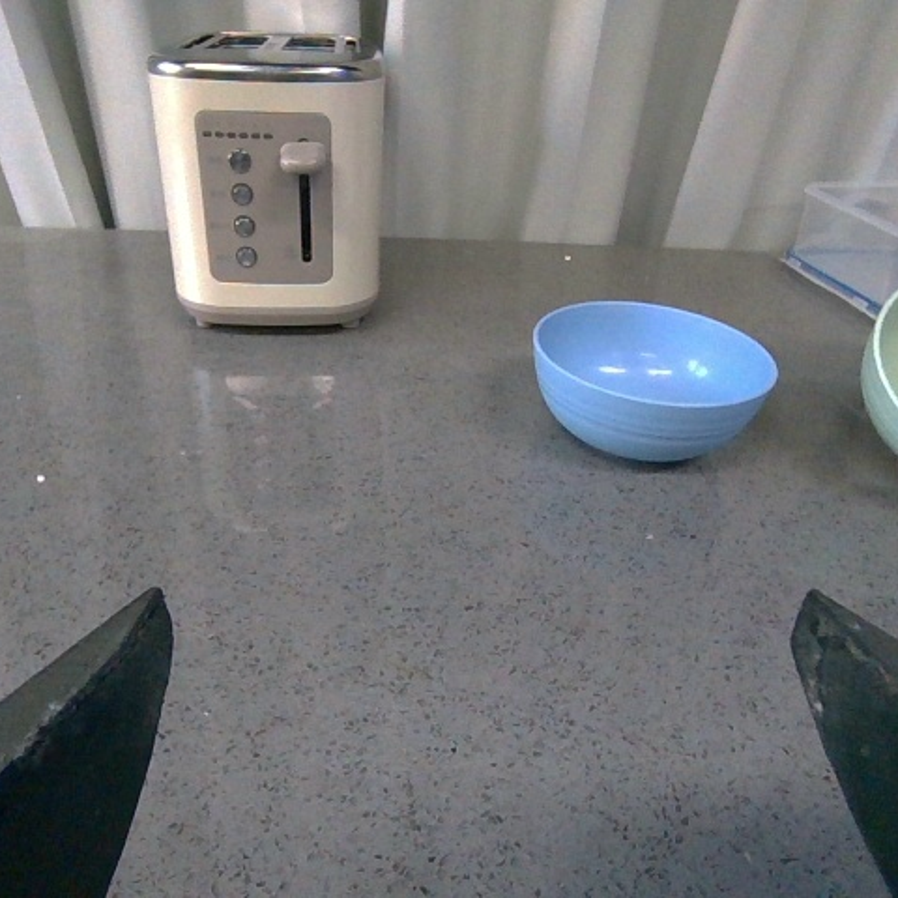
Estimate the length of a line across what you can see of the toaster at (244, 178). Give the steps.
Actual span ≈ 14.6 cm
Opposite edges: (161, 180), (380, 177)
Span in the image = √((380 − 161)² + (180 − 177)²) = 219 px
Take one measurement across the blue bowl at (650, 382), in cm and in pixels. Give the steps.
Actual span ≈ 11.6 cm
Opposite edges: (536, 364), (761, 401)
Span in the image = √((761 − 536)² + (401 − 364)²) = 228 px
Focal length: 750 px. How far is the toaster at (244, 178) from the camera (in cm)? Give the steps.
Distance from the camera = focal length × actual span / span in the image = 750 × 14.6 / 219 = 50.0 cm
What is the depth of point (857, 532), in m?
0.380
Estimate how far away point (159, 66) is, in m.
0.456
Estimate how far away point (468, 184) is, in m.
0.756
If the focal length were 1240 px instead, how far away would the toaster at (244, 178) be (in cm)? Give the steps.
Distance from the camera = focal length × actual span / span in the image = 1240 × 14.6 / 219 = 82.7 cm
